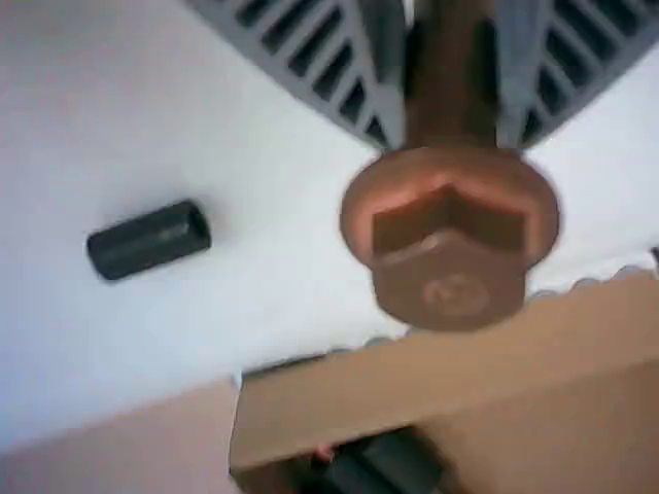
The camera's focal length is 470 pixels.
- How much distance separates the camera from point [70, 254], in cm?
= 28.6
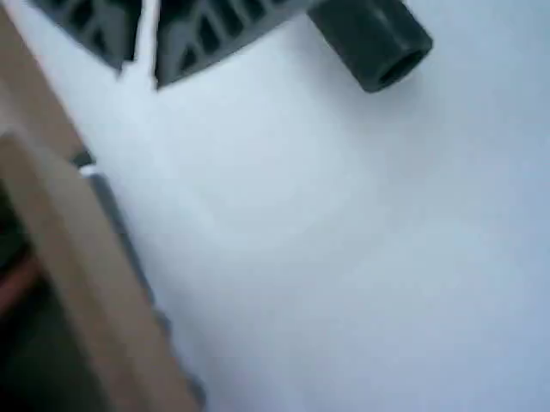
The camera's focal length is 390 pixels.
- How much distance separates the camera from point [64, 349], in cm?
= 19.5
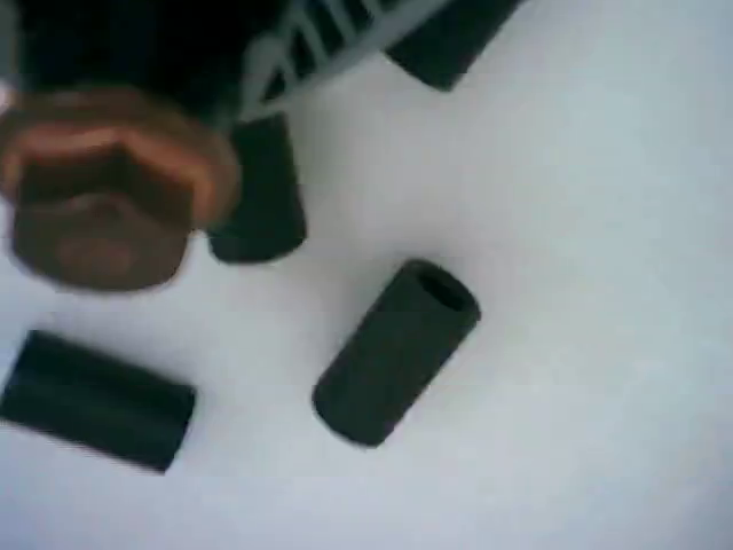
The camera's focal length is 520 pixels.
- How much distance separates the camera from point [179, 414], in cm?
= 19.7
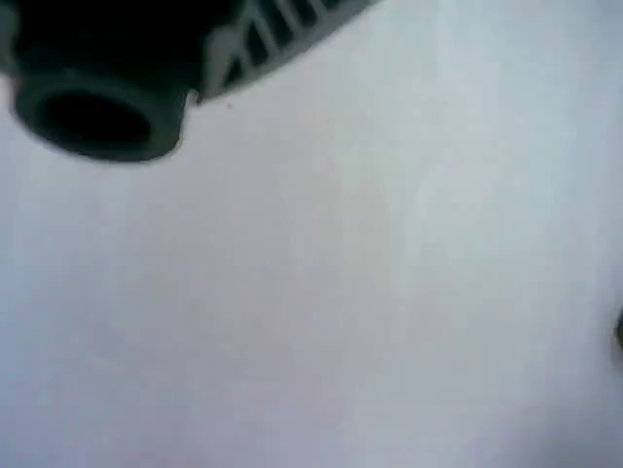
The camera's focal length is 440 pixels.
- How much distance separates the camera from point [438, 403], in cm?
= 21.0
